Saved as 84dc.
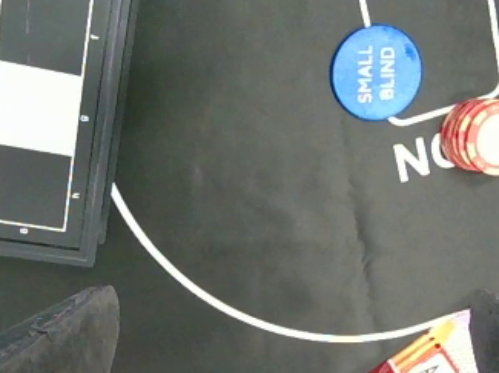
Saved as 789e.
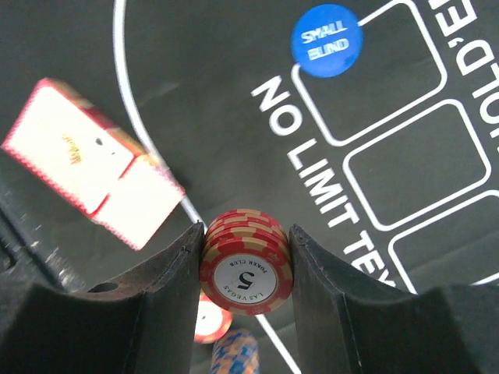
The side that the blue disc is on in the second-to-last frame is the right.
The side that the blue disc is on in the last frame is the right.
